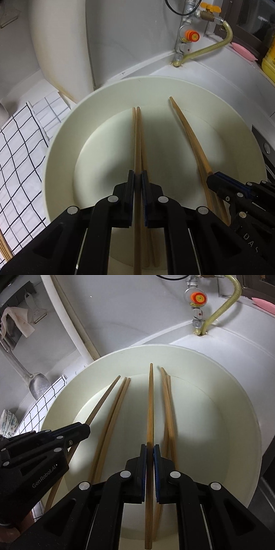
[request] Estimate the camera's range to the bowl at pixel [244, 412]. No need to be exact.
[reply] ~10 cm
[request] Find the depth of the chopstick at pixel [104, 400]. No need to be exact.
[reply] ~22 cm
[request] Is it more than 7.7 cm from the camera to the point at [94, 456]? (yes/no)
[reply] Yes
